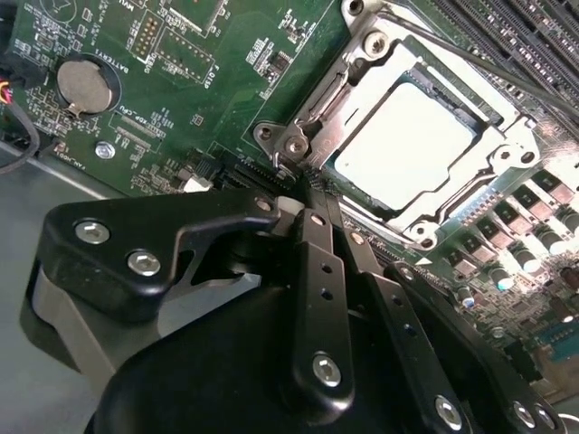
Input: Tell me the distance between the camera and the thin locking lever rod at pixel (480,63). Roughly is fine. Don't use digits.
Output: Five inches
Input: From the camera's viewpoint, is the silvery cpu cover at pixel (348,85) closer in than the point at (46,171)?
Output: Yep
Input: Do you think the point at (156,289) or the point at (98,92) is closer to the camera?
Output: The point at (156,289)
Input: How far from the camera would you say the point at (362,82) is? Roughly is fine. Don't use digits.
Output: Five inches
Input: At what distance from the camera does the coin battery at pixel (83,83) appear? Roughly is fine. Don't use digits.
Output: Five inches
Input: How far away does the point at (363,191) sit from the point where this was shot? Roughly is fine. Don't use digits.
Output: Six inches
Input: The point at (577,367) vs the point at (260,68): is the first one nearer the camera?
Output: Nope
